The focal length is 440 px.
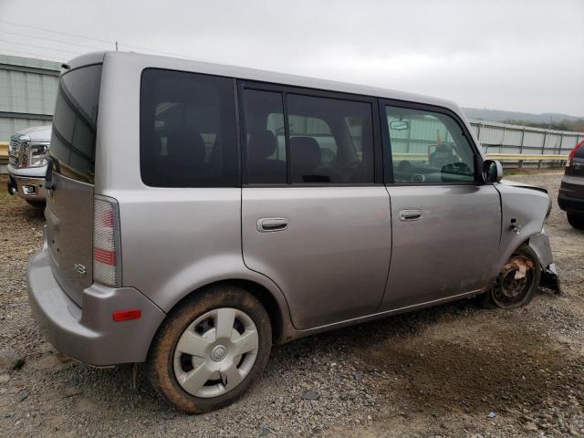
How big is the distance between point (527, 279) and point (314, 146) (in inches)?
107

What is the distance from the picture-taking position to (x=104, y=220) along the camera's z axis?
208cm

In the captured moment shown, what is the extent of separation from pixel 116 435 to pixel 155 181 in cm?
135

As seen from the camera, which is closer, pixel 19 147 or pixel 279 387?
pixel 279 387

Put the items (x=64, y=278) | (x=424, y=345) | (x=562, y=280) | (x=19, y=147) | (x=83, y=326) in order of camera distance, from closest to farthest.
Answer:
1. (x=83, y=326)
2. (x=64, y=278)
3. (x=424, y=345)
4. (x=562, y=280)
5. (x=19, y=147)

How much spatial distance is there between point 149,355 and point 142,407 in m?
0.48

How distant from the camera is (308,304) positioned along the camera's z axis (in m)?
2.74

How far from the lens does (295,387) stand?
9.23 ft

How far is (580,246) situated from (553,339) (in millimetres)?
3802

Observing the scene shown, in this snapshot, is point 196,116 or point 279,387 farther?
point 279,387

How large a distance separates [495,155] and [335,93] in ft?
56.2

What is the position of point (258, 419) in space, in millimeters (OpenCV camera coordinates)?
(-186, 1121, 2475)

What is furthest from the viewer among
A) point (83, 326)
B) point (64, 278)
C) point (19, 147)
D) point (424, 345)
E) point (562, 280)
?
point (19, 147)

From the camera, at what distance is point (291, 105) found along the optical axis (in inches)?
105

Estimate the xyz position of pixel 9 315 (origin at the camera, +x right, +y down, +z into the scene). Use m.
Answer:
(-2.30, 0.78, 3.60)

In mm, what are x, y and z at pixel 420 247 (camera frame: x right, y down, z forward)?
(906, 203, 3125)

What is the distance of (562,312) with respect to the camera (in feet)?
13.5

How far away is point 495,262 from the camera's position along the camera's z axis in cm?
372

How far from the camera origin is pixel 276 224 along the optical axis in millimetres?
2494

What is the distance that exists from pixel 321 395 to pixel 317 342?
2.22ft

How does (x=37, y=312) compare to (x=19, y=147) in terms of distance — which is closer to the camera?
(x=37, y=312)

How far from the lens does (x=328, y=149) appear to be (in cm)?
282

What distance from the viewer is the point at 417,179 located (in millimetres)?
3244
